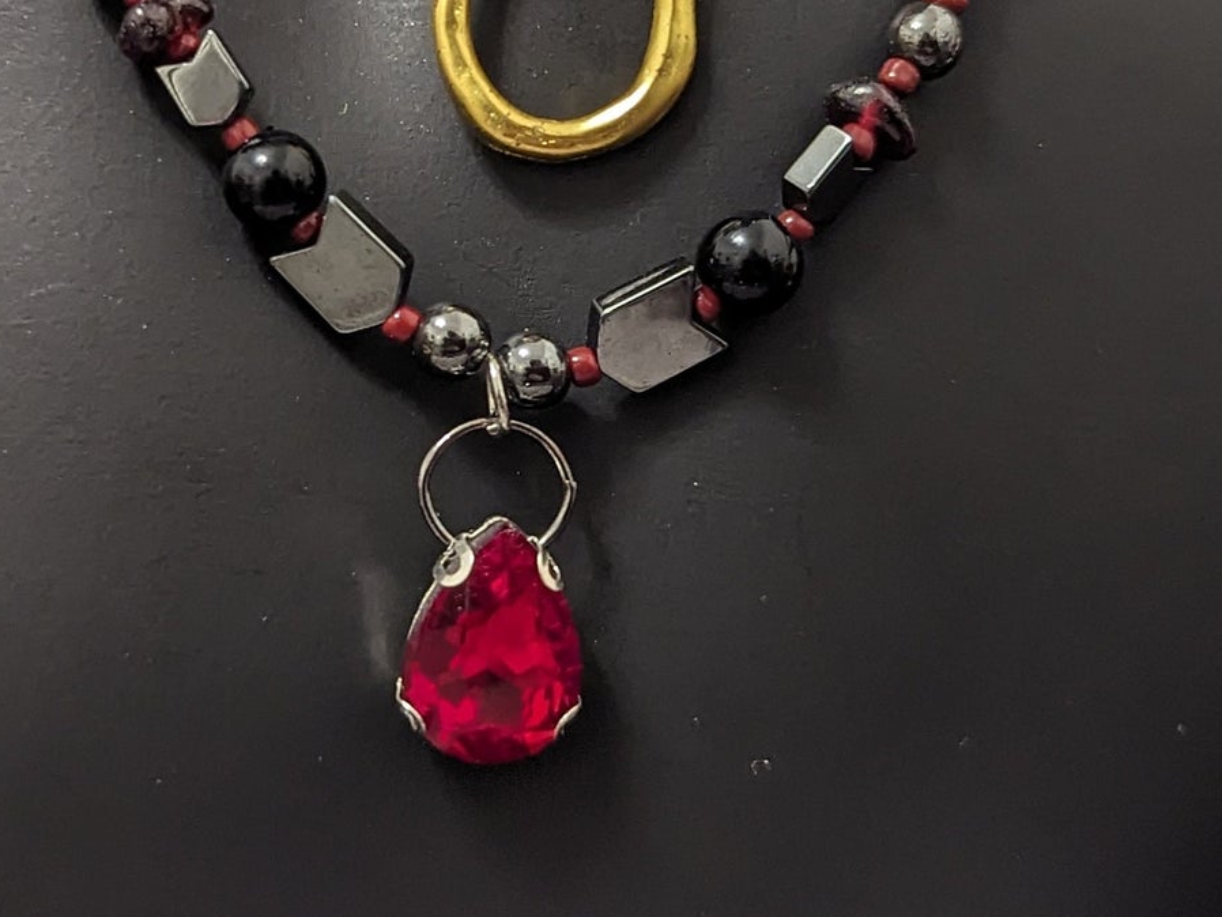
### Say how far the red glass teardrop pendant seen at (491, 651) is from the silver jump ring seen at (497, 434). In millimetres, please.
18 millimetres

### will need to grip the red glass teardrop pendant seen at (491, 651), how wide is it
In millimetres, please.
13 millimetres

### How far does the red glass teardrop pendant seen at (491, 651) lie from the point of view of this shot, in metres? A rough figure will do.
0.23 metres

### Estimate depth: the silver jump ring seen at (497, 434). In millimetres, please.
237 millimetres

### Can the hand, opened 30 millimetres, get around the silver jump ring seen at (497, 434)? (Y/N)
Y

